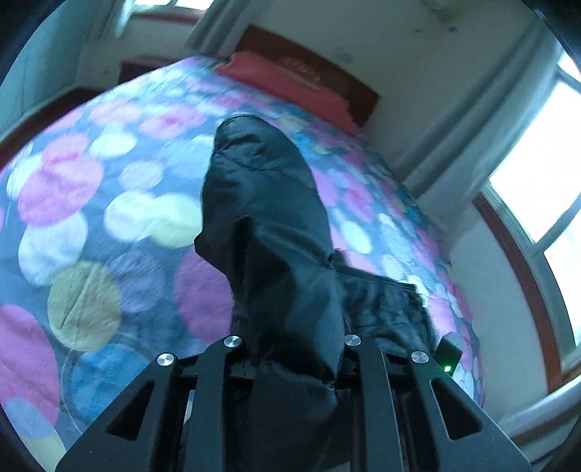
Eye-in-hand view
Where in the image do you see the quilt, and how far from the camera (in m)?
[108, 203], 0.238 m
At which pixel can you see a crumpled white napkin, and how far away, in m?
No crumpled white napkin in view, so I can't say.
